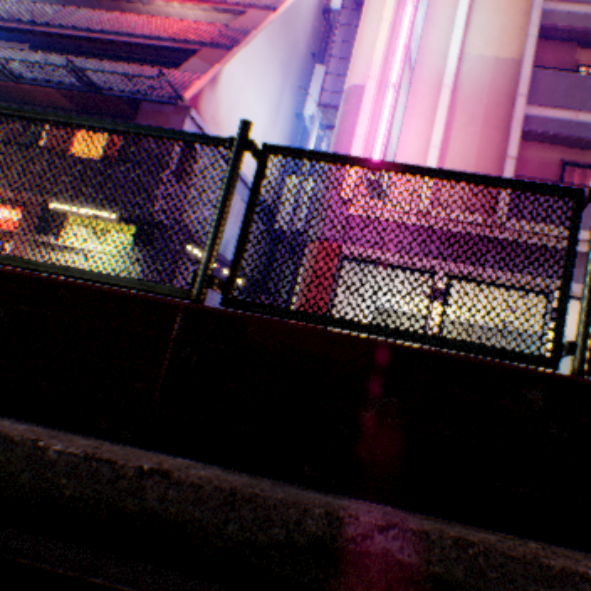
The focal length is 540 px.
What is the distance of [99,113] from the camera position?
672 inches

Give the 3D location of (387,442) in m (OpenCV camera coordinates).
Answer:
(0.45, 0.71, 2.54)

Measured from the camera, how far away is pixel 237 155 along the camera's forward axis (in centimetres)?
360

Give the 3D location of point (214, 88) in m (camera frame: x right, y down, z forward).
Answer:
(-2.18, -5.92, 16.05)

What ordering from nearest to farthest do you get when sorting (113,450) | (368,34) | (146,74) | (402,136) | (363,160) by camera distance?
1. (113,450)
2. (363,160)
3. (402,136)
4. (368,34)
5. (146,74)

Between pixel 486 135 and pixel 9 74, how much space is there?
13.0 metres

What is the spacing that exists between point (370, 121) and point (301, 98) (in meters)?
9.24

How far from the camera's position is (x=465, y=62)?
14140 millimetres

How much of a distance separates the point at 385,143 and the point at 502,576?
11496 millimetres

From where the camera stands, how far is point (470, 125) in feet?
45.0

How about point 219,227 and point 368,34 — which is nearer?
point 219,227

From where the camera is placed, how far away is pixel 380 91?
47.9 feet

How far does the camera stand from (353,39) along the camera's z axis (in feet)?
61.8

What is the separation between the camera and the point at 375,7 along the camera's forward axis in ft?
50.1

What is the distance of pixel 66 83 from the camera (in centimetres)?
1628

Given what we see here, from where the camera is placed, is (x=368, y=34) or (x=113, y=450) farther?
(x=368, y=34)

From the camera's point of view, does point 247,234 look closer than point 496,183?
No

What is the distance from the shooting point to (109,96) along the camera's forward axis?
15644 millimetres

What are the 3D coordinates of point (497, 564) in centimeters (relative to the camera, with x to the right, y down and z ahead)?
(79, 105, 197)

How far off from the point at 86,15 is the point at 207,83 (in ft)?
24.5

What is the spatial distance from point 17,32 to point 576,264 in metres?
19.4

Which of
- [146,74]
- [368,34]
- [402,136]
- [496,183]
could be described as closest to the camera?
[496,183]

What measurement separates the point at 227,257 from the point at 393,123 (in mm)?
8179
